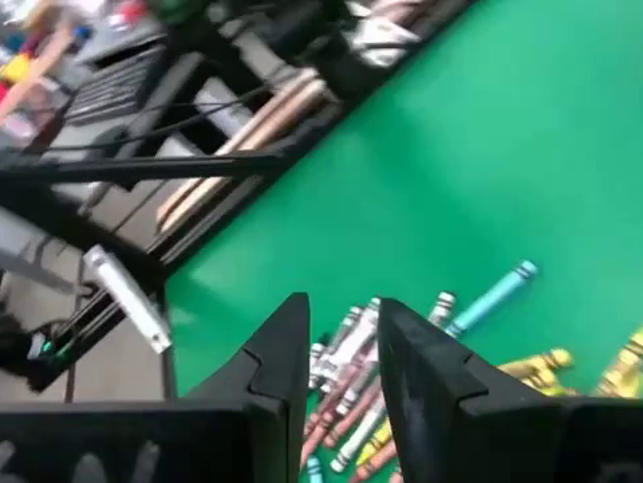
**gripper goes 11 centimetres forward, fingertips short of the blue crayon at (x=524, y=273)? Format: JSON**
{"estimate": true}

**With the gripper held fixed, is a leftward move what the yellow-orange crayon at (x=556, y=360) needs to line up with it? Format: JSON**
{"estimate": true}

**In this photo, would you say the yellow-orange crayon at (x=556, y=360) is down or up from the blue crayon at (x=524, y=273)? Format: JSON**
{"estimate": "down"}

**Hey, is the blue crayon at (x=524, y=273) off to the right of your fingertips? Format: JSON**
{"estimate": true}

